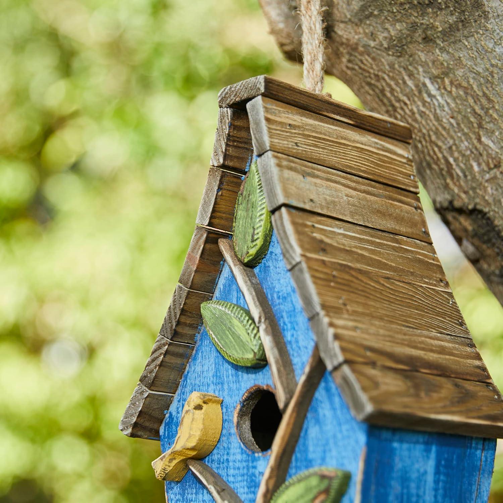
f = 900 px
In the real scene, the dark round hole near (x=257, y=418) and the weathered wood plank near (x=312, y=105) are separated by 8.4 in, point to point.
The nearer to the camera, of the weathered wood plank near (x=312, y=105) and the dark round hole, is the weathered wood plank.
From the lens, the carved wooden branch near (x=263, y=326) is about 18.3 in away.
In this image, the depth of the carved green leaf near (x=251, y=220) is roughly 19.2 in.
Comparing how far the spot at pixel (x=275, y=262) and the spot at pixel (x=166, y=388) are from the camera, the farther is the spot at pixel (x=166, y=388).
